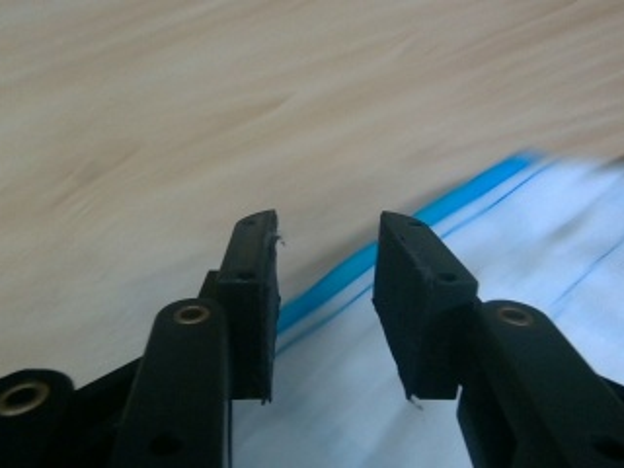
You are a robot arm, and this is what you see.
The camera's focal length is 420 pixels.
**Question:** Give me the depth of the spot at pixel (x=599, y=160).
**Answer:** 18.7cm from the camera.

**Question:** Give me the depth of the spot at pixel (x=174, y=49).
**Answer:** 20.8cm from the camera.

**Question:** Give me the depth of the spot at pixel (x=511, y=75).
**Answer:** 20.8cm from the camera.

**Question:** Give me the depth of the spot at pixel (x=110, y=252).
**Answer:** 15.9cm from the camera.

